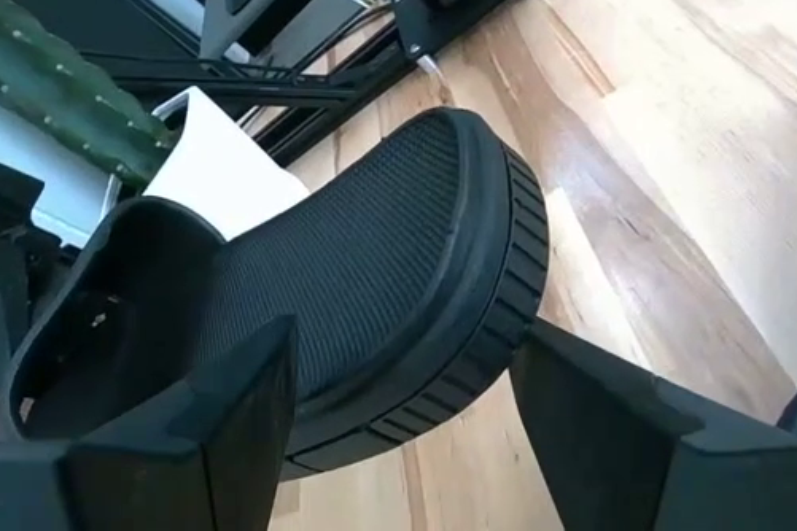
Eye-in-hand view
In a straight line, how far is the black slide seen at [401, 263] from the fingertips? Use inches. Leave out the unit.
0.6
